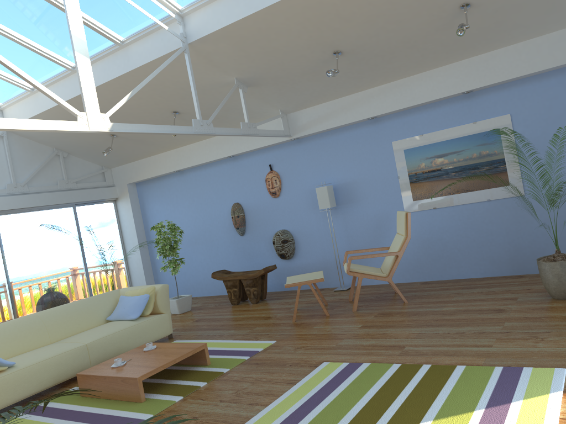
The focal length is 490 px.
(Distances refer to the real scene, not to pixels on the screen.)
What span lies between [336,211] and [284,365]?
125 inches

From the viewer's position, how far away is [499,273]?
5.82 metres

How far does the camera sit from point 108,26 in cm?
564

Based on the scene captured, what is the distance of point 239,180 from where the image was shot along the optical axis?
25.5 ft

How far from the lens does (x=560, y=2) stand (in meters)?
4.65

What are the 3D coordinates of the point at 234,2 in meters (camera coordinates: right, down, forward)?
(-0.50, -2.14, 5.01)

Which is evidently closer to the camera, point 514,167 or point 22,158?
point 514,167

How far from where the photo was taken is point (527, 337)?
3.67 metres

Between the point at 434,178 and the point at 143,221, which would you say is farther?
the point at 143,221

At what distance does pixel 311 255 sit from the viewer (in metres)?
7.20

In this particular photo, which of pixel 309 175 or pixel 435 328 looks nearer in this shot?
pixel 435 328

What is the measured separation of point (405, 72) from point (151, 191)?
506 centimetres

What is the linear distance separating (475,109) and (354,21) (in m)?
1.87

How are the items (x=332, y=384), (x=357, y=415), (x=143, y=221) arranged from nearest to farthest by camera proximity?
(x=357, y=415)
(x=332, y=384)
(x=143, y=221)

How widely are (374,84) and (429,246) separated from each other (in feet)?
7.08

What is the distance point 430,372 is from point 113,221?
7.14 meters

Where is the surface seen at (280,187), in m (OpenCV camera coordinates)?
(-0.04, -0.37, 7.33)

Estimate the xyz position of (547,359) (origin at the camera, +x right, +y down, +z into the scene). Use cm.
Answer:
(173, 97, 320)

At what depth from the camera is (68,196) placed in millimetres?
8240

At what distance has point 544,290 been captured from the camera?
486 cm

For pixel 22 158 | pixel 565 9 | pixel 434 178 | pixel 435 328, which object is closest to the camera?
pixel 435 328

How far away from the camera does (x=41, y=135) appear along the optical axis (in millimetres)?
7775

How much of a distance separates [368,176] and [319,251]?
1330 millimetres
